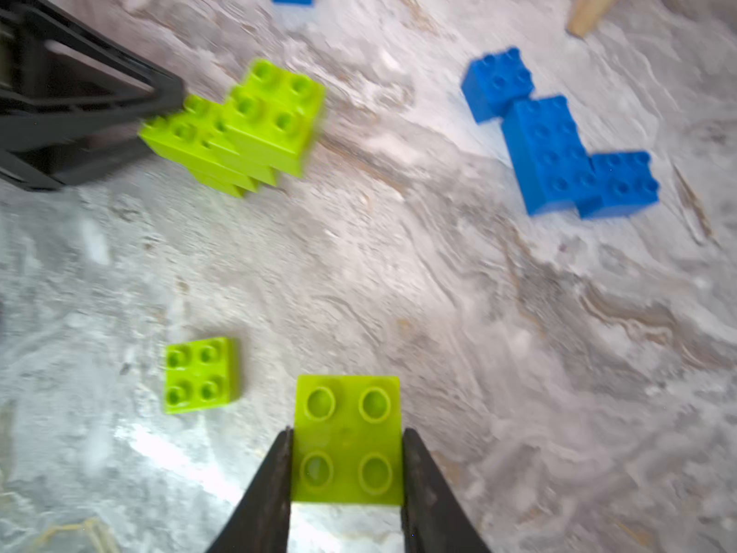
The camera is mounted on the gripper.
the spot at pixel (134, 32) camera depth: 21 centimetres
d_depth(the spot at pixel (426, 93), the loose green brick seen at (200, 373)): 7 centimetres
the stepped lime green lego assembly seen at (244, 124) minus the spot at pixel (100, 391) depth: -4 centimetres
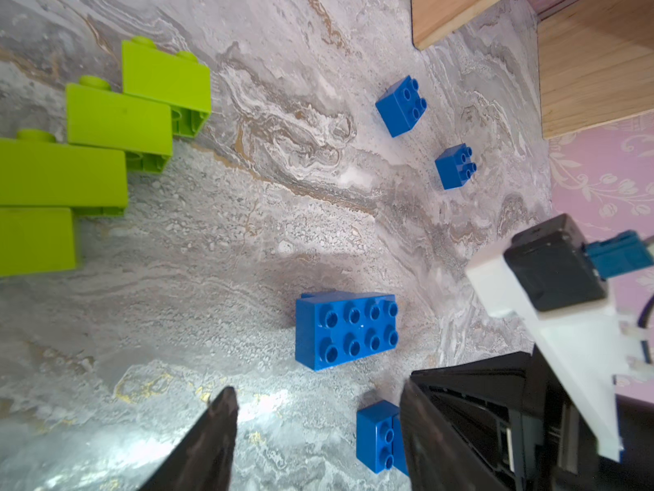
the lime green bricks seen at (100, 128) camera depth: 9 centimetres
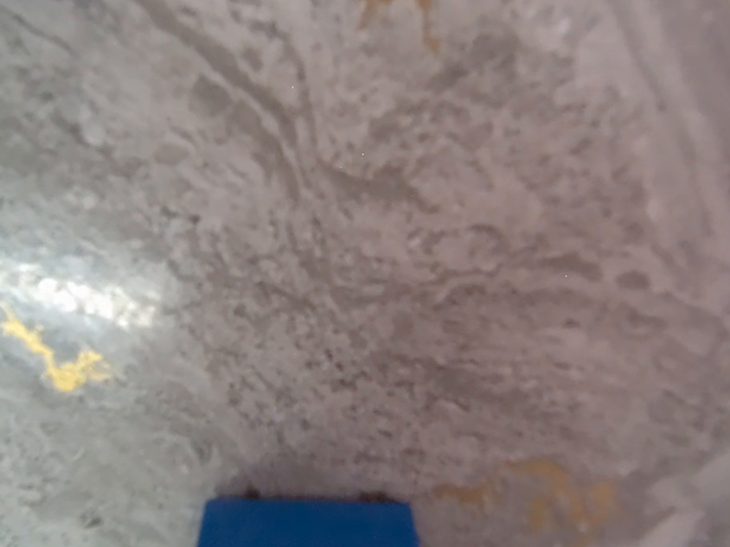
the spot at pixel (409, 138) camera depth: 7 centimetres
